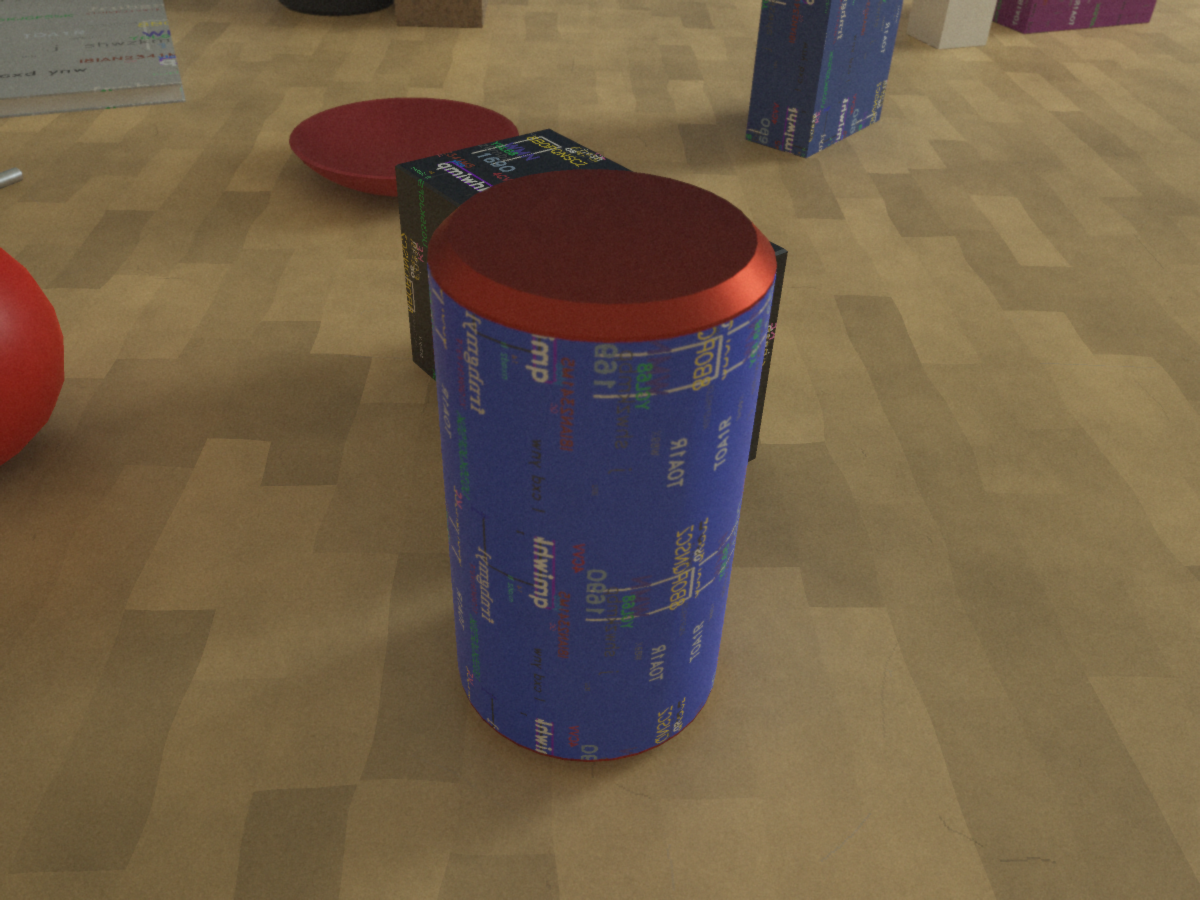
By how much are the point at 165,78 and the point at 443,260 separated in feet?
1.64

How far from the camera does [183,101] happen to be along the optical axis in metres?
0.59

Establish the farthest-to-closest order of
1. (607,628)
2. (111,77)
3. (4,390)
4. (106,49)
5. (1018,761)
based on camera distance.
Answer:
(106,49) > (111,77) > (4,390) > (1018,761) > (607,628)

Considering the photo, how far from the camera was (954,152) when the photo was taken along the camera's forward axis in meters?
0.57

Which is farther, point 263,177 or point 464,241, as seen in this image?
point 263,177

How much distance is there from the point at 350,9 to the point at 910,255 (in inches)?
19.13

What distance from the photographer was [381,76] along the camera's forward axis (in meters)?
0.64

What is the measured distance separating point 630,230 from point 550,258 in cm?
1.9

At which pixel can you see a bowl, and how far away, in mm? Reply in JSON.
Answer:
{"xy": [390, 137], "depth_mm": 542}

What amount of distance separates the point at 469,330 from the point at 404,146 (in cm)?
39.4

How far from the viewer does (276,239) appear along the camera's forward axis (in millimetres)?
456

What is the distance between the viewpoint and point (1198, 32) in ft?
2.59

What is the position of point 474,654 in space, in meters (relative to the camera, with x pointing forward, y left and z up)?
(0.234, 0.029, -0.047)

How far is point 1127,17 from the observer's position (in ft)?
2.61

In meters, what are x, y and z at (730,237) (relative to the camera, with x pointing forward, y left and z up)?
(0.191, -0.024, 0.040)

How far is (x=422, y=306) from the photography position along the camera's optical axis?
35.4cm

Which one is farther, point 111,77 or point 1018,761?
point 111,77

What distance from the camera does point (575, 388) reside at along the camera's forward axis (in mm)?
175
